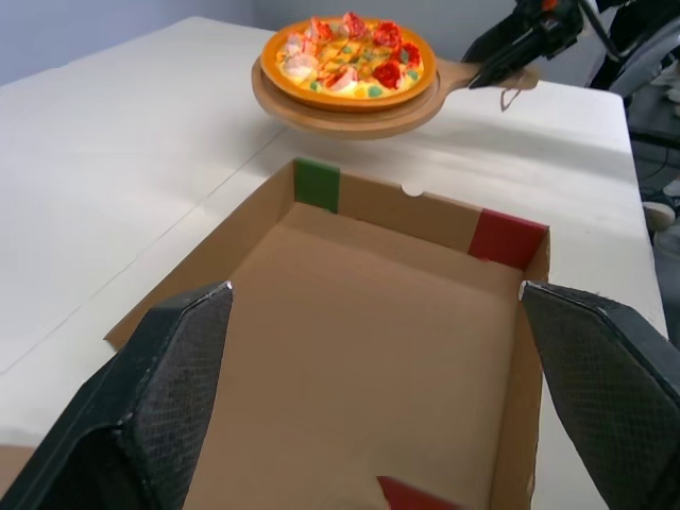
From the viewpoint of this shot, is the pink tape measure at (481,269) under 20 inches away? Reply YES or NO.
I can't spot any pink tape measure.

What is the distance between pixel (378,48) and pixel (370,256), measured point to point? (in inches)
Looks like 8.0 inches.

